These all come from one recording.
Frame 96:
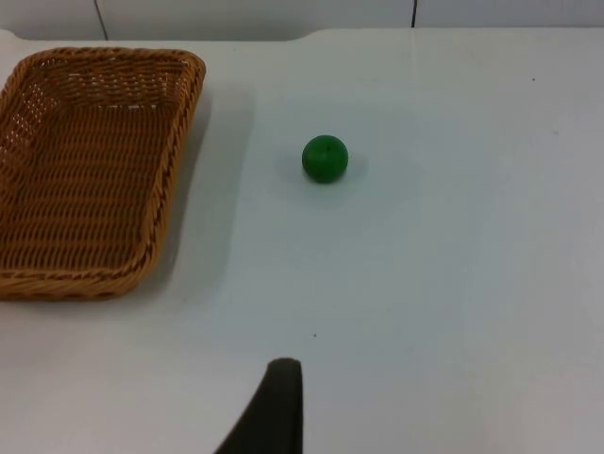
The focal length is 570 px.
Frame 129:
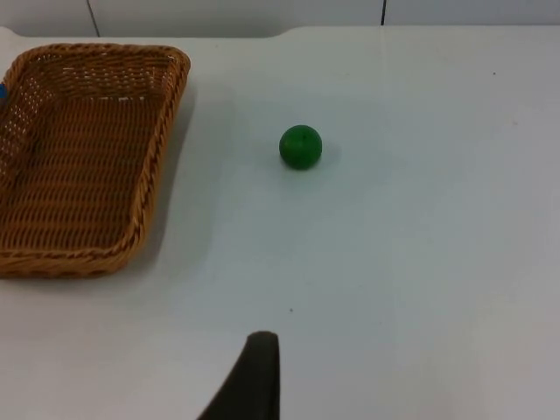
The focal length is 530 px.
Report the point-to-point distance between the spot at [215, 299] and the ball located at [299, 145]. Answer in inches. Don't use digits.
Seven inches.

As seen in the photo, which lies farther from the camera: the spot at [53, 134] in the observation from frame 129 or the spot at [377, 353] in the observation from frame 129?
The spot at [53, 134] in the observation from frame 129.

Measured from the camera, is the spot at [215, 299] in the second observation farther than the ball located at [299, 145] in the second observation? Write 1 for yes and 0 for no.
0

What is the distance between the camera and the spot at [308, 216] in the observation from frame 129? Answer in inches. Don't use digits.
Twenty inches.

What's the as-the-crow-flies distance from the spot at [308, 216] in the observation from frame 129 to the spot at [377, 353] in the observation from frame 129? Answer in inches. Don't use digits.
Six inches.

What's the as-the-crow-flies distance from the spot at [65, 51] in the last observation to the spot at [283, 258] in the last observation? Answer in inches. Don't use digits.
Fourteen inches.

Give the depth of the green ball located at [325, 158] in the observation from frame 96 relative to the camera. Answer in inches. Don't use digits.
Twenty-one inches.

